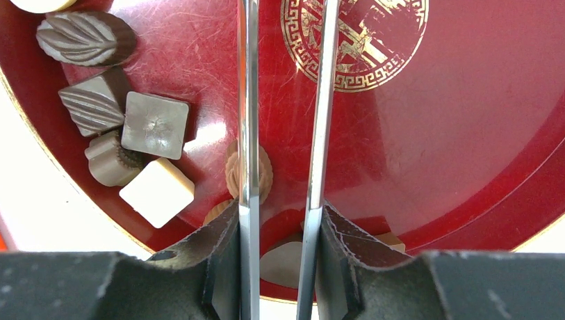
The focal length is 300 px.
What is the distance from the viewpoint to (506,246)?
0.542 feet

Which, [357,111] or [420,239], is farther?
[420,239]

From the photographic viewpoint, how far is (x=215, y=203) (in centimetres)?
16.9

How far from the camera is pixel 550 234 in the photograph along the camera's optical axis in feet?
0.637

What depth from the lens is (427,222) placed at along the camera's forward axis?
182 mm

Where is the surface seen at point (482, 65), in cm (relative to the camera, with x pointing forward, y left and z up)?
(15.3, -10.2, 4.8)

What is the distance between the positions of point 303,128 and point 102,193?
0.339 ft

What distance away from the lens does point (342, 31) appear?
0.143 meters

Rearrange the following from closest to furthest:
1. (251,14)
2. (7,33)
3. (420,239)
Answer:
(251,14) → (7,33) → (420,239)

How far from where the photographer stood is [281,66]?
14.6 cm

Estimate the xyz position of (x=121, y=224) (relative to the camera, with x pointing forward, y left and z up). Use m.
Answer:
(0.146, 0.078, -0.031)

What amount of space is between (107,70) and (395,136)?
14.5 cm

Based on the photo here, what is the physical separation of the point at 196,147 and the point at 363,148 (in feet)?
0.293

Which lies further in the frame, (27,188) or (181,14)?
(27,188)

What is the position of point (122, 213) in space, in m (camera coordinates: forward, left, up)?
(0.147, 0.079, -0.027)

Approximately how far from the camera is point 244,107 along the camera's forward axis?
0.329 ft

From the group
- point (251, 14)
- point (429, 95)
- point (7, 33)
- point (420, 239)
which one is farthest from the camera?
point (420, 239)

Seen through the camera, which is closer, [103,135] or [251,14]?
[251,14]

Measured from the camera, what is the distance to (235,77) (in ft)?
0.480

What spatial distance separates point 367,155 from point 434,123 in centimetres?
3.9

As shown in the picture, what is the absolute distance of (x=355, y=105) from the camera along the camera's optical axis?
0.509 ft

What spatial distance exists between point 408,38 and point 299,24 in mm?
54

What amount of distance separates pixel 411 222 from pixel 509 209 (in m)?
0.056
